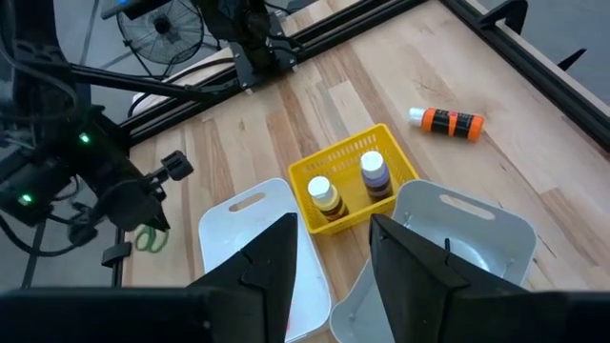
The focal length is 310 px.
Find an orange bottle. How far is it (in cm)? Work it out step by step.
Location: (456, 124)
Edges: (409, 115), (481, 129)
Apparent size = sqrt((481 - 409)^2 + (129 - 115)^2) = 73 px
Physical size: about 9.9 cm
Distance = focal length * physical size / apparent size = 310 * 9.9 / 73 = 42.0 cm
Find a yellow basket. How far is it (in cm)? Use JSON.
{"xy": [334, 162], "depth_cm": 46.7}
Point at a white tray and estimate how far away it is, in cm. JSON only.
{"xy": [230, 228], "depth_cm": 46.9}
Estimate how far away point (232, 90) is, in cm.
65.5
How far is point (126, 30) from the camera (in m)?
2.148
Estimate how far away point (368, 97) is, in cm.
54.3
